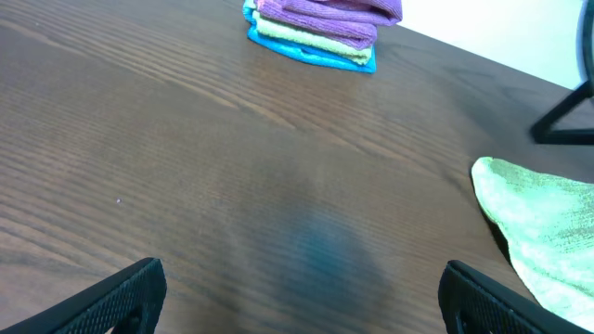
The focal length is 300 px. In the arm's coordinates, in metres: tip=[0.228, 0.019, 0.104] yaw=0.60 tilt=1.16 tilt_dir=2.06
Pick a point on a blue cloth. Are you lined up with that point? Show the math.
Blue cloth: pixel (306, 54)
Spot straight below the gripper: below the image
Offset right in the image ~ 0.036 m
Offset up in the image ~ 0.316 m
Image right, in the arm's axes = (cos(yaw), sin(yaw)) = (cos(0.60), sin(0.60)) = (0.825, 0.565)
Image up, in the arm's axes = (-sin(yaw), cos(yaw)) = (-0.565, 0.825)
Move = offset right * image right + offset up * image up = 0.036 * (0.825, 0.565) + 0.316 * (-0.565, 0.825) = (-0.149, 0.281) m
New position = tip + move = (0.228, 0.019) + (-0.149, 0.281) = (0.079, 0.300) m
Length of the move = sqrt((-0.149)**2 + 0.281**2) = 0.318 m
Lined up (within 0.02 m)? 0.318 >= 0.02, so no
